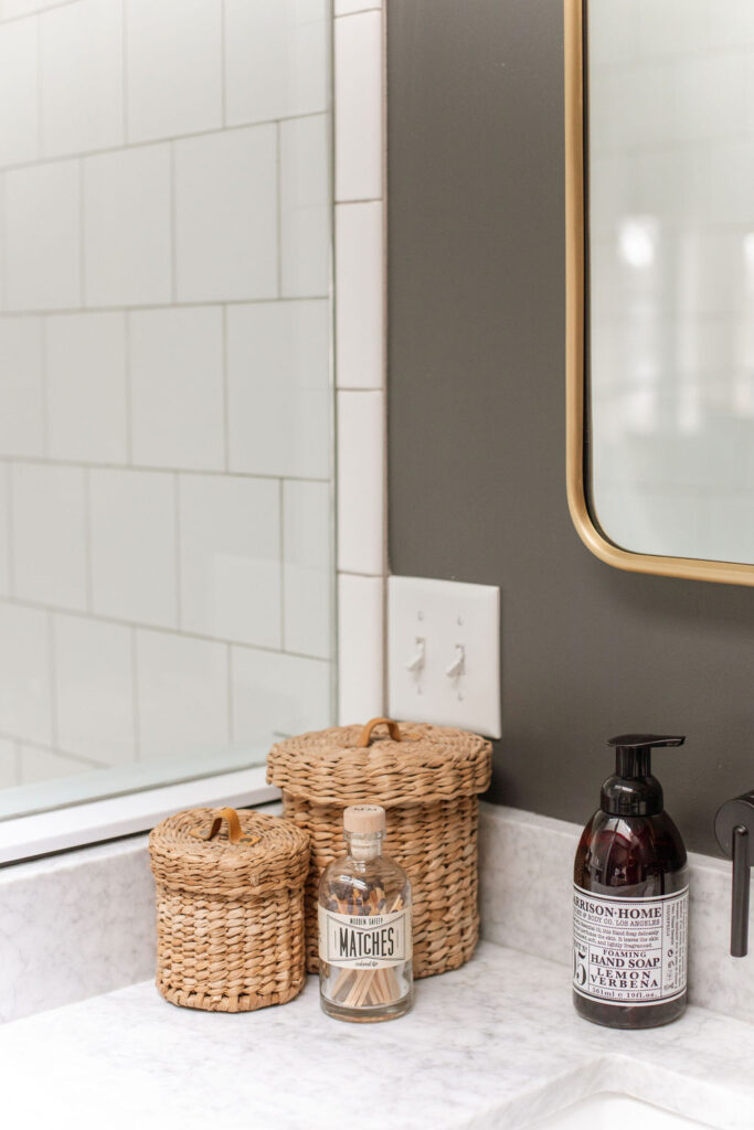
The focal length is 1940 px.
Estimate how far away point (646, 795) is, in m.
1.35
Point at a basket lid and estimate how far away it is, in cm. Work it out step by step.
Position in the image: (382, 765)
Edge pixels: (267, 765), (490, 763)
Size in pixels = √((490 − 267)² + (765 − 763)²) = 223 px
Actual size ≈ 16.5 cm
Depth = focal length × actual size ÷ size in pixels = 1940 × 16.5 ÷ 223 = 143.5 cm
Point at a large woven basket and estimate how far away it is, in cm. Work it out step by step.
Position in the image: (414, 816)
Edge pixels: (335, 727), (475, 945)
Size in pixels = √((475 − 335)² + (945 − 727)²) = 259 px
Actual size ≈ 19.2 cm
Depth = focal length × actual size ÷ size in pixels = 1940 × 19.2 ÷ 259 = 143.8 cm
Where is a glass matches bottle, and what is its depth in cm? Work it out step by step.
Position in the image: (364, 927)
Edge pixels: (362, 805), (367, 1022)
Size in pixels = √((367 − 362)² + (1022 − 805)²) = 217 px
Actual size ≈ 15.5 cm
Depth = focal length × actual size ÷ size in pixels = 1940 × 15.5 ÷ 217 = 138.6 cm
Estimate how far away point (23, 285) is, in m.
1.77
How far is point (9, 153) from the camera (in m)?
1.73
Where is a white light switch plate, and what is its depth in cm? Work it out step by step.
Position in the image: (442, 650)
Edge pixels: (428, 581), (462, 727)
Size in pixels = √((462 − 428)² + (727 − 581)²) = 150 px
Actual size ≈ 12.1 cm
Depth = focal length × actual size ÷ size in pixels = 1940 × 12.1 ÷ 150 = 156.5 cm
